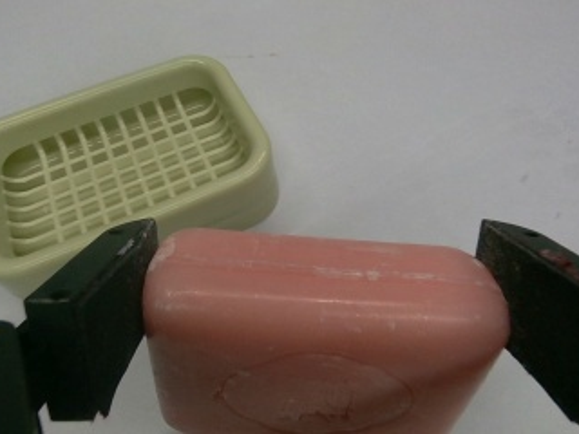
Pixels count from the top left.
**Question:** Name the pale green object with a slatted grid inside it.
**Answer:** A soap dish

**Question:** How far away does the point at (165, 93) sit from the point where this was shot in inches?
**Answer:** approx. 7.5 inches

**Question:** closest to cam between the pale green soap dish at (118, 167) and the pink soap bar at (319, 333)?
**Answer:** the pink soap bar

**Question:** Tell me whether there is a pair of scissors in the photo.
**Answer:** No, there are no scissors in the photo.

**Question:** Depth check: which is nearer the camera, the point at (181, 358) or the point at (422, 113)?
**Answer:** the point at (181, 358)

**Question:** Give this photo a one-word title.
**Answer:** Soap

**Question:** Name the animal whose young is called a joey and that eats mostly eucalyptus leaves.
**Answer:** The koala

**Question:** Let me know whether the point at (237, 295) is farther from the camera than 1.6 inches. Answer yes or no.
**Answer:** yes

